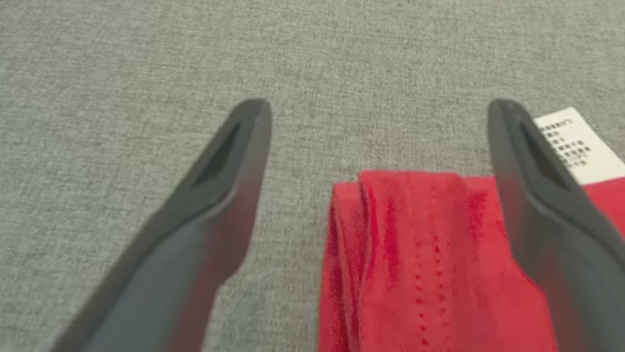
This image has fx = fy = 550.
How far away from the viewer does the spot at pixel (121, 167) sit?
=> About 0.170 metres
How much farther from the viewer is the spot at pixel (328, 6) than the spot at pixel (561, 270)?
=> About 0.141 metres
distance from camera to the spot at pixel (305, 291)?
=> About 0.150 metres
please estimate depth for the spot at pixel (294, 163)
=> About 0.170 metres
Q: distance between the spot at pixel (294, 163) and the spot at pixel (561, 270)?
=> About 0.107 metres
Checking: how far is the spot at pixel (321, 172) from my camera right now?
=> About 0.168 metres
